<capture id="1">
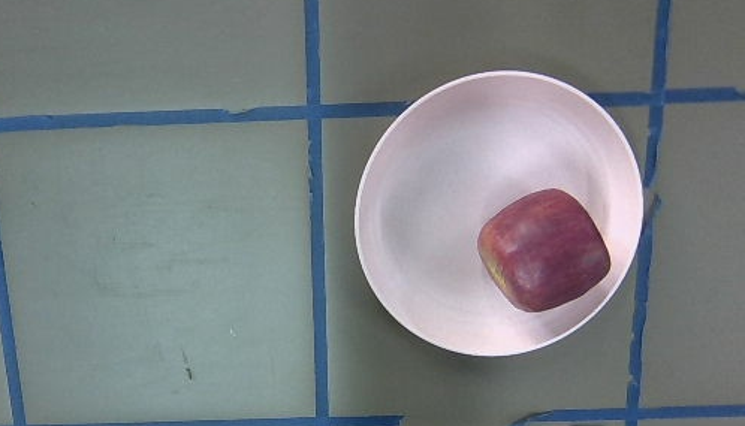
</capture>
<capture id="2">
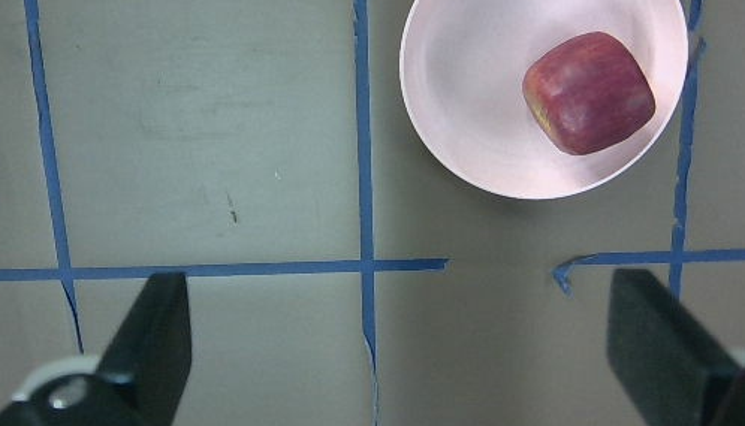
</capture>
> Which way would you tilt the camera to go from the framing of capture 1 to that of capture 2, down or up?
down
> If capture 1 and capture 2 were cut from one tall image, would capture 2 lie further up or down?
down
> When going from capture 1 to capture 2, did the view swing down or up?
down
